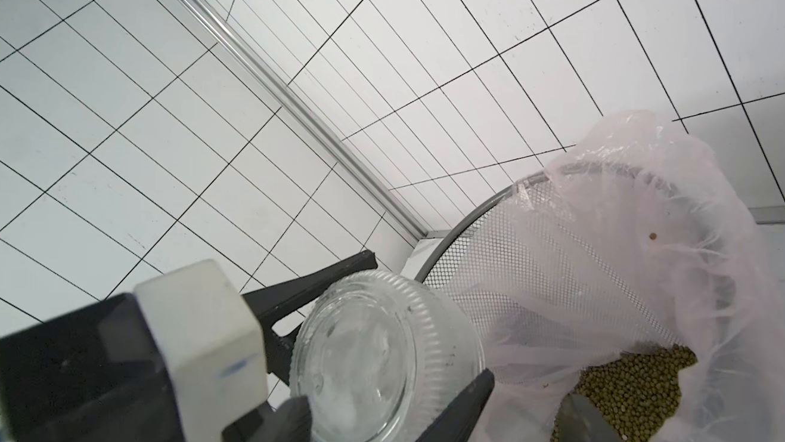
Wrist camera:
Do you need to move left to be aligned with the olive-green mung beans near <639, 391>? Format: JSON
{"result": false}

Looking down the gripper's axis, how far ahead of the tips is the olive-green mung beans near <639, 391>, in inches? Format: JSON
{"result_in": 7.6}

